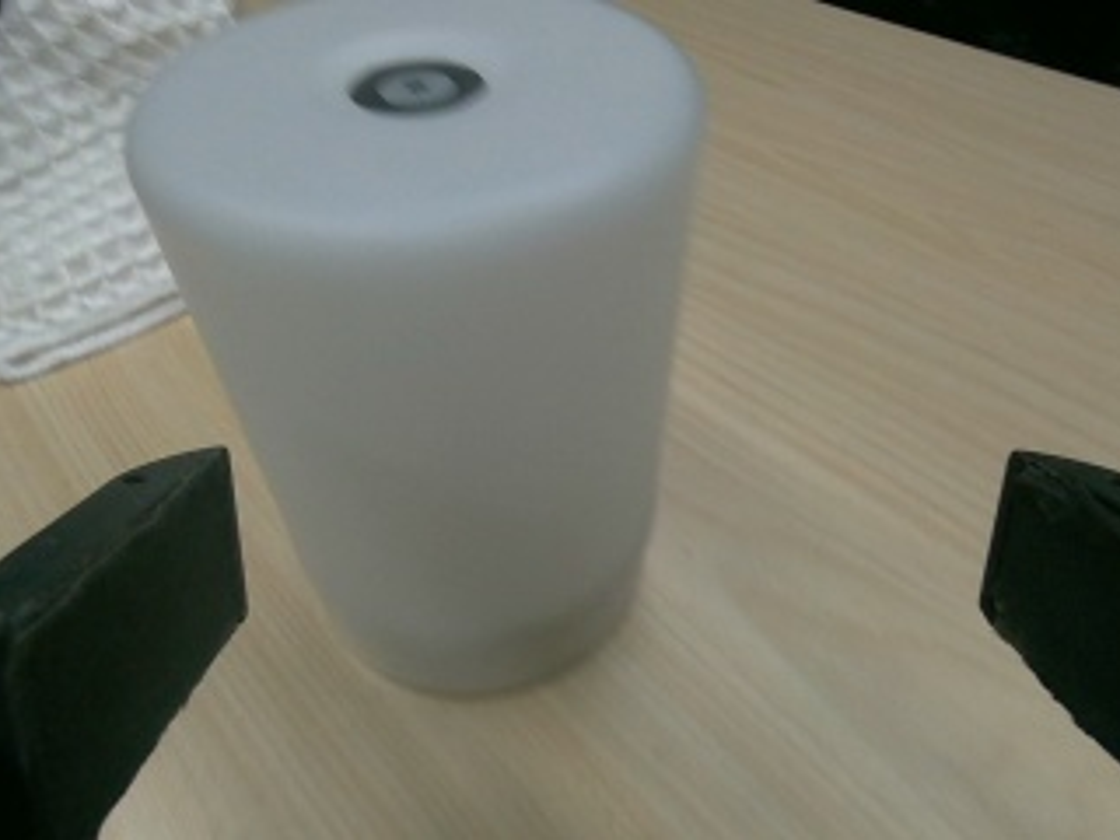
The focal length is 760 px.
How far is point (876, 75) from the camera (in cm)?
38.3
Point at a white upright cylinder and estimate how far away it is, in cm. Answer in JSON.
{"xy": [432, 316], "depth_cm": 9.8}
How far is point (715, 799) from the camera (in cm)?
15.3
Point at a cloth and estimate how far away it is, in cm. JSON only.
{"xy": [47, 190], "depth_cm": 26.3}
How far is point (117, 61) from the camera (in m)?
0.264
